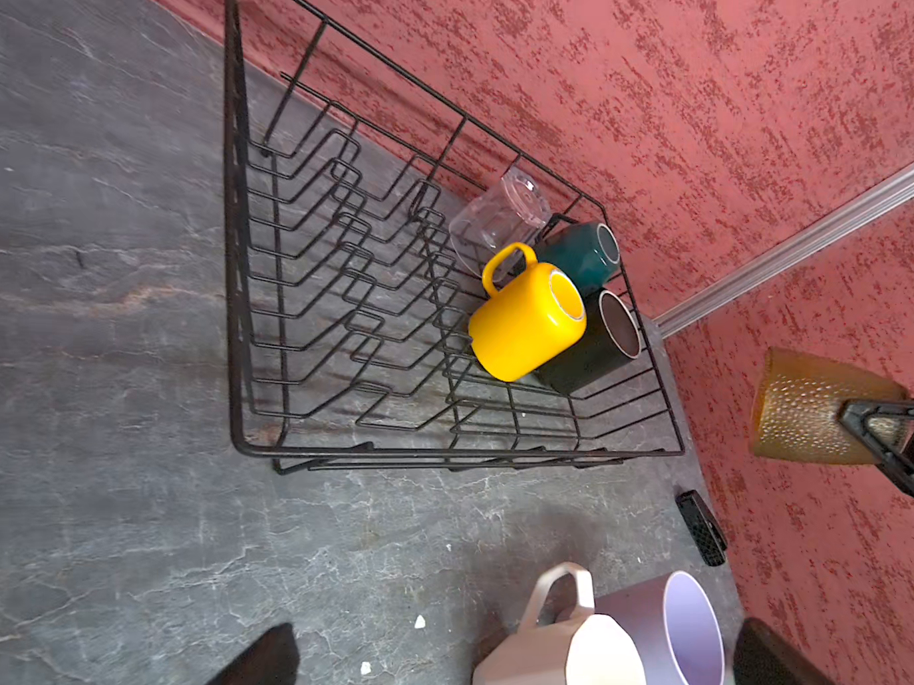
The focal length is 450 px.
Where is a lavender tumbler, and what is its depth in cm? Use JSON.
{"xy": [637, 605], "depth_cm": 36.3}
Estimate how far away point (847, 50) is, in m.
0.53
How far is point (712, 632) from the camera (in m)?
0.38
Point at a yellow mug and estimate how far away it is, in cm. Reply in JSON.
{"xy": [531, 320], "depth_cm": 41.1}
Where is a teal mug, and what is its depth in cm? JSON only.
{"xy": [580, 251], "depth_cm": 50.3}
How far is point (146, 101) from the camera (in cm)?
34.5
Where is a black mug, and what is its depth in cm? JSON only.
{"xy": [610, 345], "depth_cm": 47.5}
